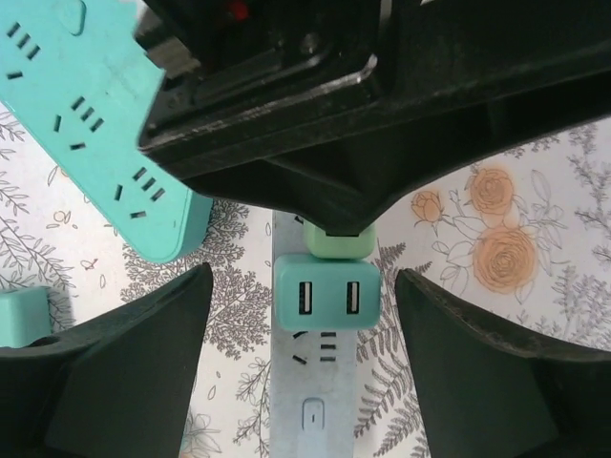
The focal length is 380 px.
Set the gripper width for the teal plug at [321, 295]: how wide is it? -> Side to side, the width of the teal plug at [321, 295] is about 2.6 cm.
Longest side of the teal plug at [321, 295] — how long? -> The length of the teal plug at [321, 295] is about 4.0 cm.
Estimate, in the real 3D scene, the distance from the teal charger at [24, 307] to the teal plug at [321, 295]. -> The Euclidean distance from the teal charger at [24, 307] to the teal plug at [321, 295] measures 15.4 cm.
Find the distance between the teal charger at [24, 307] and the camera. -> Seen from the camera, the teal charger at [24, 307] lies at a depth of 18.6 cm.
